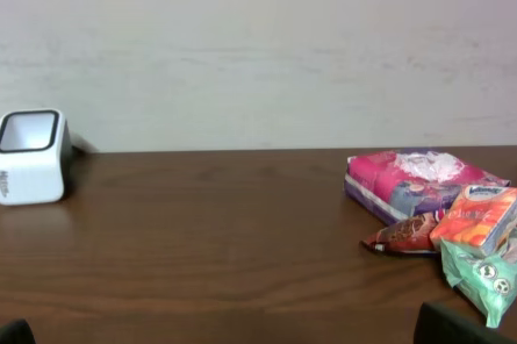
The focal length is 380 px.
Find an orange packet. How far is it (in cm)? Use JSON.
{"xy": [486, 214], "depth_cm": 33.8}
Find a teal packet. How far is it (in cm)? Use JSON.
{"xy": [490, 278], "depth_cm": 30.7}
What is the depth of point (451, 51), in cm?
55.1
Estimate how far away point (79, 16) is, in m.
0.51
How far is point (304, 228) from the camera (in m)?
0.43
